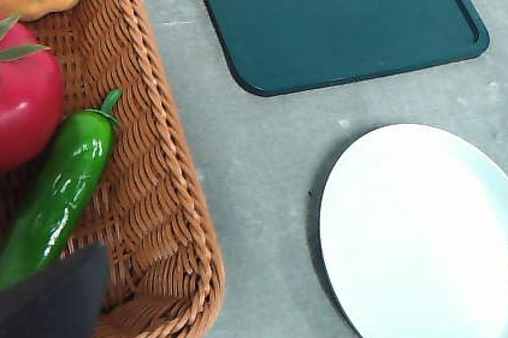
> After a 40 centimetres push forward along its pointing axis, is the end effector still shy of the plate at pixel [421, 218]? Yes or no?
no
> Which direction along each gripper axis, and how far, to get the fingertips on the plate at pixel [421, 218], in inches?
right by 3.2 inches, then down by 5.5 inches, then forward by 10.0 inches
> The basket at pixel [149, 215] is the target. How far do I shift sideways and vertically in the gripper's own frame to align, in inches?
left by 3.6 inches, then down by 3.2 inches
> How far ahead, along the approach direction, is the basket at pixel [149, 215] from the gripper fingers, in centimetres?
~15.9 centimetres
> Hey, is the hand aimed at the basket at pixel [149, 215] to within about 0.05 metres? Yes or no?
no
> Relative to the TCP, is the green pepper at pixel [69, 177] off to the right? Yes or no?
no
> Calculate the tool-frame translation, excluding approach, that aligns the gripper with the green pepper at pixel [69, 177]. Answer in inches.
left by 5.1 inches, then down by 2.3 inches
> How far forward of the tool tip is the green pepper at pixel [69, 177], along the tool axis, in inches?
~6.2 inches
